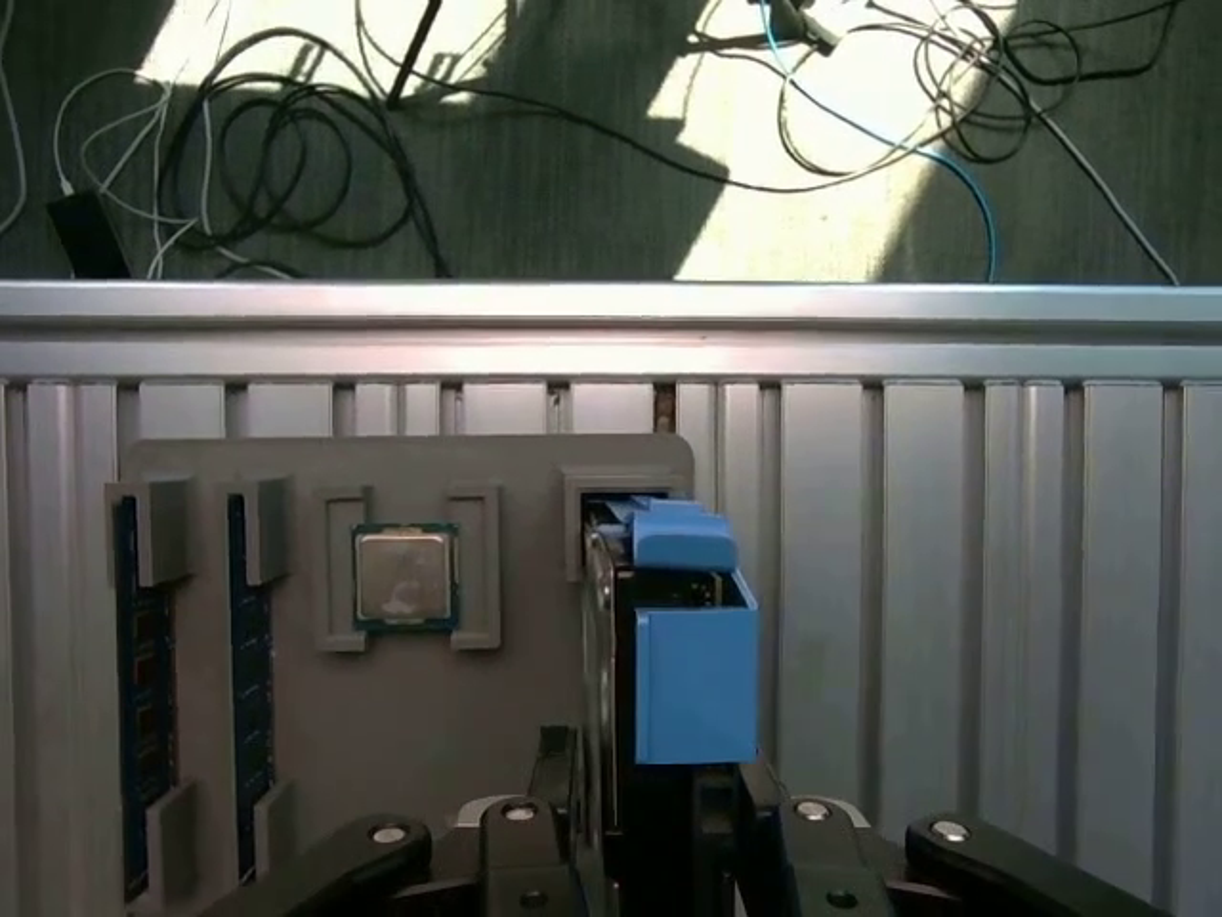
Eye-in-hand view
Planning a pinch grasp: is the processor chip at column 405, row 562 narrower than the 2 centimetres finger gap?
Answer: no
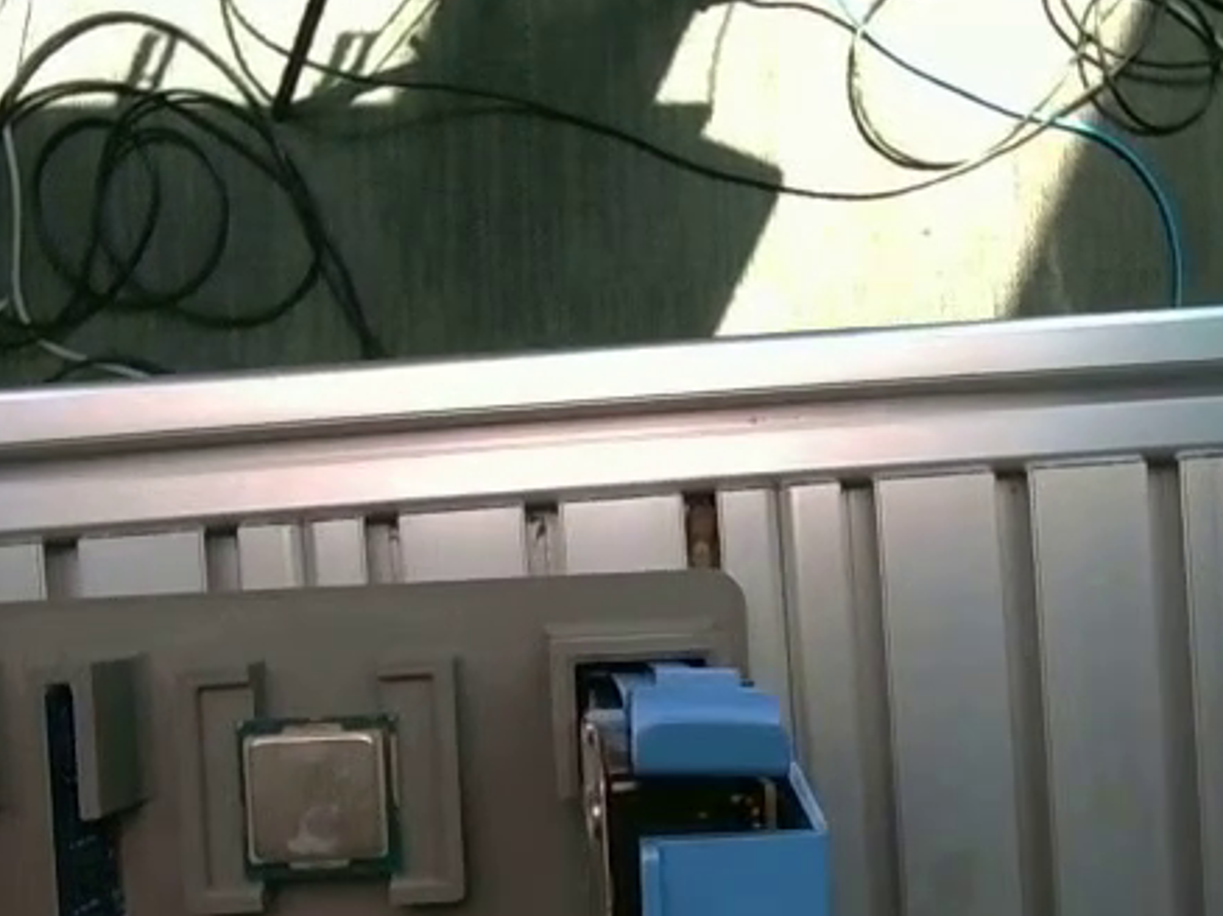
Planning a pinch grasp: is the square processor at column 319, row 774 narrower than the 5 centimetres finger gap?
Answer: yes
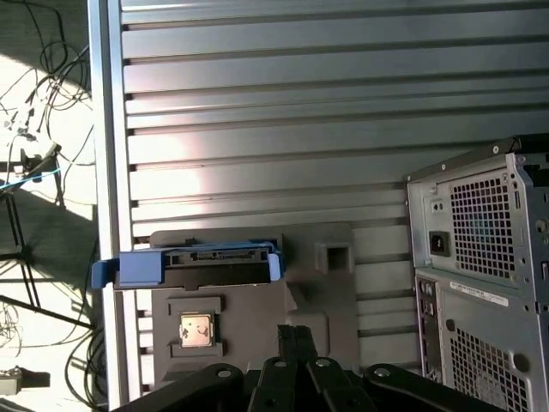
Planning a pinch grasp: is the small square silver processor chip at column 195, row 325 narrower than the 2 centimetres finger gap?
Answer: no
